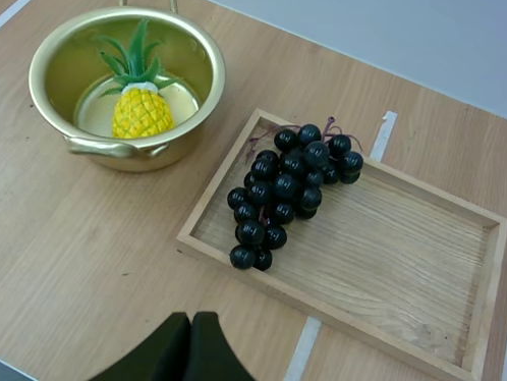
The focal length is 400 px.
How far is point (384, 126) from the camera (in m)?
0.428
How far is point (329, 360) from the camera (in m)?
0.319
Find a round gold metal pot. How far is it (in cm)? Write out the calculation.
Location: (205, 61)
Opposite edges: (80, 15), (187, 152)
Size in the image = sqrt((187 - 80)^2 + (152 - 15)^2) = 174 px
Actual size: about 16.0 cm
Depth = focal length * actual size / size in the image = 400 * 16.0 / 174 = 36.8 cm
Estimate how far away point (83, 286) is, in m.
0.330
